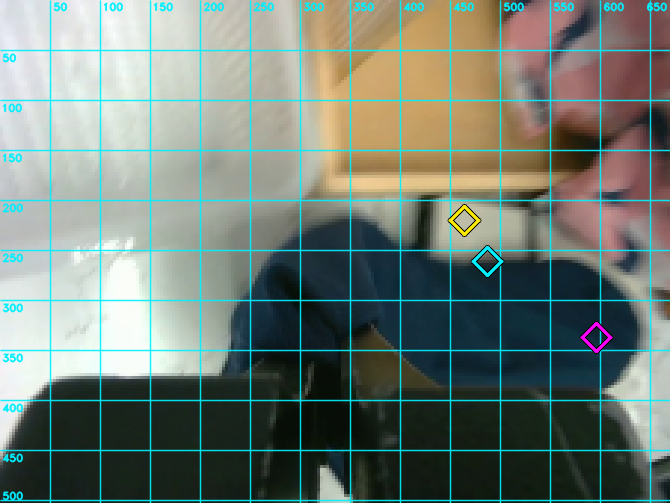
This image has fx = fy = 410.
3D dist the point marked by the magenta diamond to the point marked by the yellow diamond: 15.0 centimeters.
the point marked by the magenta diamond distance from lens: 34.9 centimeters.
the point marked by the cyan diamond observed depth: 38.0 centimeters.
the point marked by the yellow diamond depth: 36.7 centimeters.
